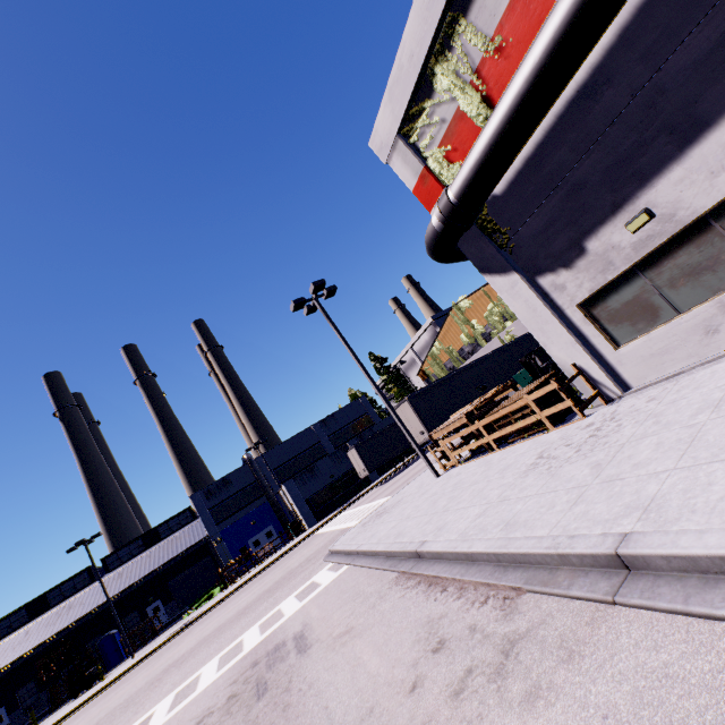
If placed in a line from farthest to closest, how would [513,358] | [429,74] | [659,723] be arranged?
[513,358], [429,74], [659,723]

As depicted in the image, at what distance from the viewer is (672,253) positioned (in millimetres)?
7570

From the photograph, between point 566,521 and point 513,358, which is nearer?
point 566,521

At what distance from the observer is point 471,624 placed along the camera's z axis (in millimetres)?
4723

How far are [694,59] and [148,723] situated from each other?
19488mm

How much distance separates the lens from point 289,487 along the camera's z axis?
3612 centimetres

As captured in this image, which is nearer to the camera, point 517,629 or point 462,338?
point 517,629

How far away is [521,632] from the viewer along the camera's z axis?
13.1 feet

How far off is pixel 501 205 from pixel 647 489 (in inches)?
316

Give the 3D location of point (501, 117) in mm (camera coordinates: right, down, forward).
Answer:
(2982, -5270, 7789)

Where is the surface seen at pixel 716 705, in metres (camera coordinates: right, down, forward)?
(2.24, 2.17, 2.29)

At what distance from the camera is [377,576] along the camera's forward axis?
9102 mm

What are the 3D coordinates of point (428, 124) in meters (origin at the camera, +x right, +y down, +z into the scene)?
(1.95, -7.01, 10.66)

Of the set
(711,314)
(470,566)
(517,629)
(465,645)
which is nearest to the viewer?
(517,629)

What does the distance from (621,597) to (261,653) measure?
9.46 m

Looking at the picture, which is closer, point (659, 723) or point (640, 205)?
point (659, 723)

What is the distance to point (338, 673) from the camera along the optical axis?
5.80 meters

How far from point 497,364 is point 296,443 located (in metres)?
29.5

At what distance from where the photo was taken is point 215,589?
3534 cm

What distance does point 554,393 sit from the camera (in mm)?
11258

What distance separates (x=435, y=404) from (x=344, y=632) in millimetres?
16170

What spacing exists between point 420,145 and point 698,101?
663 cm

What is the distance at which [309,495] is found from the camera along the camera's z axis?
1438 inches
